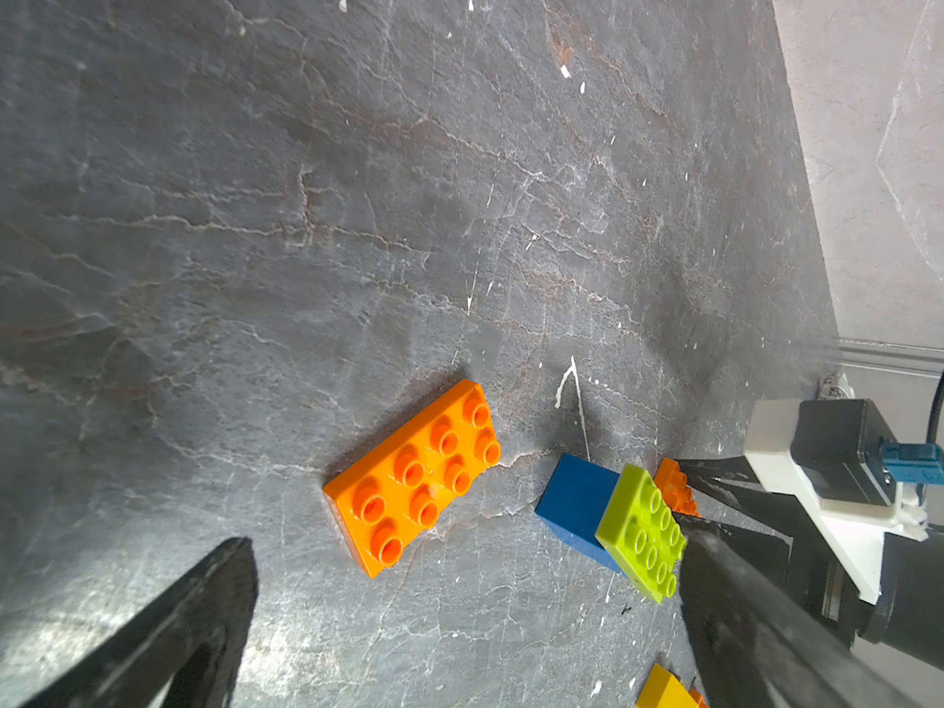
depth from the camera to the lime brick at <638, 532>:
0.178 m.
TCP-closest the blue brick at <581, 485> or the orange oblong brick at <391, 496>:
The orange oblong brick.
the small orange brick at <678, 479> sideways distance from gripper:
Right 0.142 m.
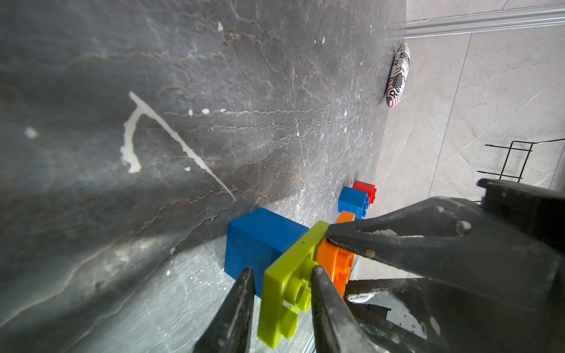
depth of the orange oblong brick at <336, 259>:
0.105 m.
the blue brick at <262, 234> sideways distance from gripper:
Left 0.011 m.
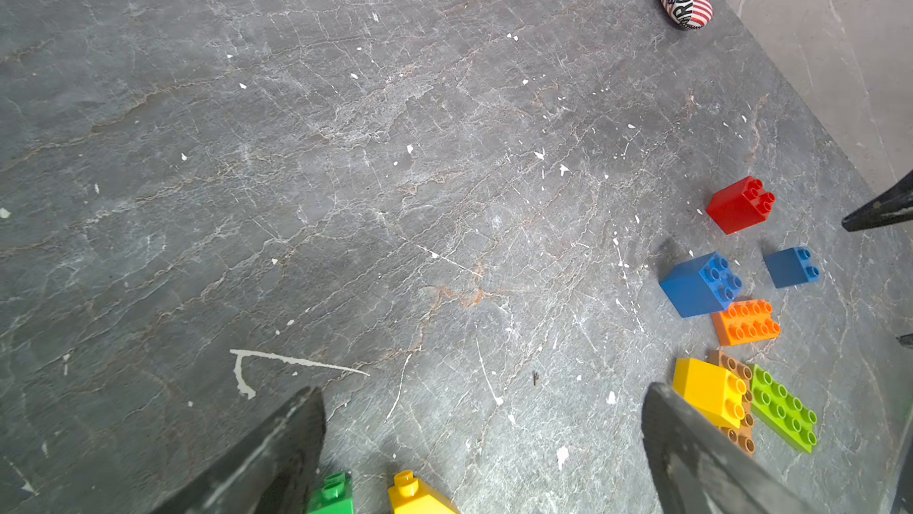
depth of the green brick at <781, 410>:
0.268 m.
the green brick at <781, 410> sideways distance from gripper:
Right 0.238 m.
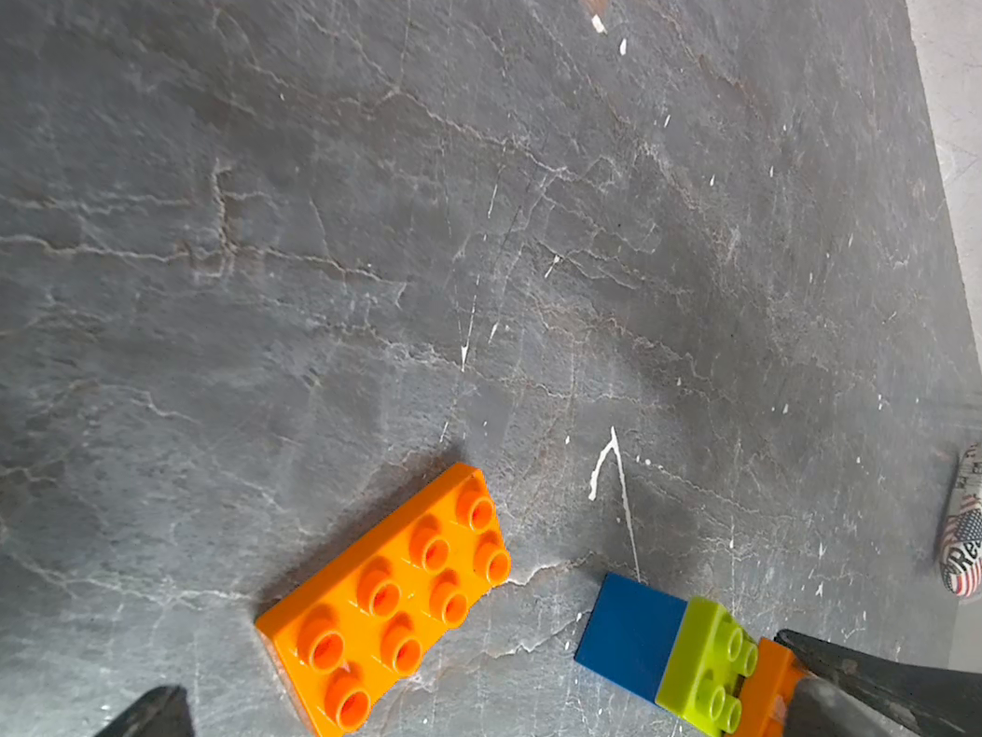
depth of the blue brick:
0.207 m.
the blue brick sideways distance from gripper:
Right 0.048 m.
